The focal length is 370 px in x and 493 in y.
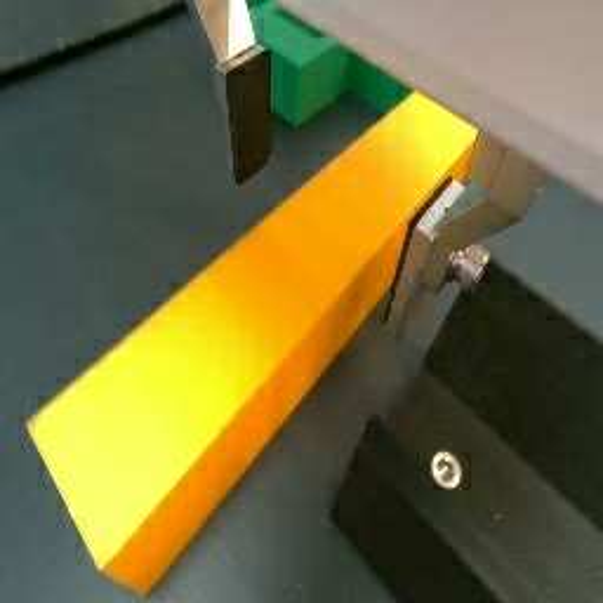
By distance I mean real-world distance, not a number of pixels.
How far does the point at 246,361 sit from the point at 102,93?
0.206m

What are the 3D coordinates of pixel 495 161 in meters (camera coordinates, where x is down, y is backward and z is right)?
(-0.028, -0.095, 0.052)

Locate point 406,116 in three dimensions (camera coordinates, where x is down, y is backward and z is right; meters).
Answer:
(-0.068, -0.177, 0.054)

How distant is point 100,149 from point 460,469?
0.217 metres

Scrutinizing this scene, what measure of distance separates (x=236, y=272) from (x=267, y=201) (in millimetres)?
82

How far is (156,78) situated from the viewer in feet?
0.819

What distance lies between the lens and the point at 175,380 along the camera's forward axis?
103 mm

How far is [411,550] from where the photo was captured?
90 millimetres

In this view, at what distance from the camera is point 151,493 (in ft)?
0.288

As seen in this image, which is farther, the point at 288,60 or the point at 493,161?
the point at 288,60

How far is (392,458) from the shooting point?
8.5 cm

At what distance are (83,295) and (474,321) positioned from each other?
0.529 feet

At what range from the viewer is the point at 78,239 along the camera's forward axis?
176 millimetres

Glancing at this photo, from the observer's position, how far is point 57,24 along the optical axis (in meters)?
0.245

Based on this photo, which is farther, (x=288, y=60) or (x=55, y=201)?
(x=288, y=60)

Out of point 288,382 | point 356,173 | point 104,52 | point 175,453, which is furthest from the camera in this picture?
point 104,52

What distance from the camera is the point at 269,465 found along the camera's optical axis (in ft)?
0.431

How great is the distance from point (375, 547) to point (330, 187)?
0.098 meters

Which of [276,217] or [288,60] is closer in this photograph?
[276,217]

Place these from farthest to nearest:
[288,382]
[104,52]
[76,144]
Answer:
[104,52] → [76,144] → [288,382]

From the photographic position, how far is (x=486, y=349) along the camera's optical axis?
0.443ft

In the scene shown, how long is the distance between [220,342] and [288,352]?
2.0 centimetres

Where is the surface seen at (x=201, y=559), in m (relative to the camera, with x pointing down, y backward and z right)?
(0.061, -0.116, -0.029)
